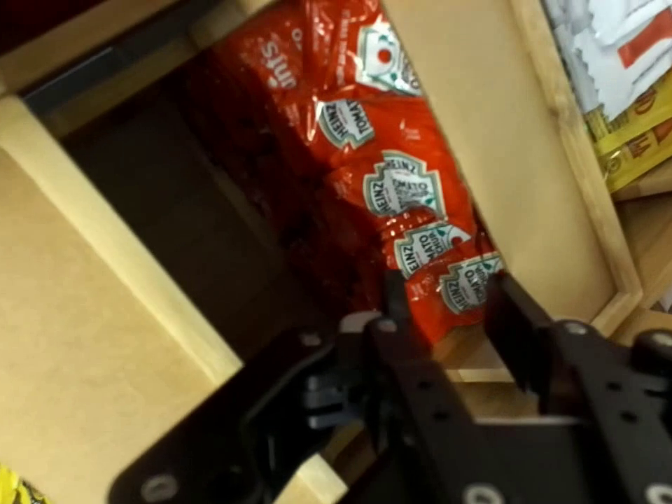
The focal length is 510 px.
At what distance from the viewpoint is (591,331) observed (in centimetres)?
12.4

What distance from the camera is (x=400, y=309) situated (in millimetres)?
143

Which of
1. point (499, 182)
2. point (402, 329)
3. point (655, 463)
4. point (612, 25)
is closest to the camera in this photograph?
point (655, 463)

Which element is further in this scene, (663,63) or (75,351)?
(663,63)

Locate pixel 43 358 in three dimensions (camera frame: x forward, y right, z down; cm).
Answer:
(9.5, -5.3, 1.9)

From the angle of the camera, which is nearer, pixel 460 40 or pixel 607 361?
pixel 607 361

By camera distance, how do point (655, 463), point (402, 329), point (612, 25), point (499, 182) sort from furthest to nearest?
1. point (612, 25)
2. point (499, 182)
3. point (402, 329)
4. point (655, 463)

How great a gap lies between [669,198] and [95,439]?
0.846 ft

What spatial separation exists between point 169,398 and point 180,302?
20 mm

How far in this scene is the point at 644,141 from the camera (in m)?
0.228

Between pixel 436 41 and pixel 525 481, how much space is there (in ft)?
0.367

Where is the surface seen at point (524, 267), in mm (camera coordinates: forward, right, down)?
(162, 60, 5)

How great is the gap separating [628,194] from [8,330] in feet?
0.833

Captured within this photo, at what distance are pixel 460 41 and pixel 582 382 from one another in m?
0.097

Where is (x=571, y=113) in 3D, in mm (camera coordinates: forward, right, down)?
(157, 73, -43)

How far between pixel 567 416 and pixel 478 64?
0.321ft

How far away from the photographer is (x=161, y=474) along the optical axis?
0.082 m

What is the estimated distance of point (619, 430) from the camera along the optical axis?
0.081 m

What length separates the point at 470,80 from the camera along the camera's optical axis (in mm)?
146

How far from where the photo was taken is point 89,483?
10.1 cm

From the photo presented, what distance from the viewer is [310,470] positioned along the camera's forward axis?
119 mm

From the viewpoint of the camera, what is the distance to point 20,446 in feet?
0.314

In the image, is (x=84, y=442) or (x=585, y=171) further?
(x=585, y=171)
